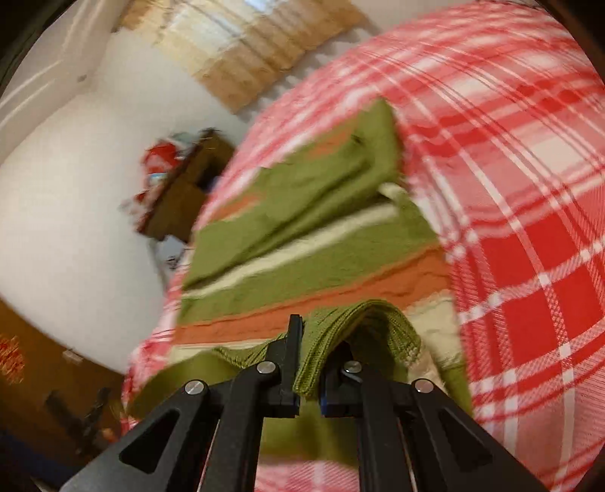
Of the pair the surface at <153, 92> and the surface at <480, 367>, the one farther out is the surface at <153, 92>.
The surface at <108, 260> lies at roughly 1.43 metres from the camera.
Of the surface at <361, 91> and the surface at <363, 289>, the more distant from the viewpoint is the surface at <361, 91>.
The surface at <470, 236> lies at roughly 0.13 metres from the camera.
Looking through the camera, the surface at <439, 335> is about 0.11 metres away.
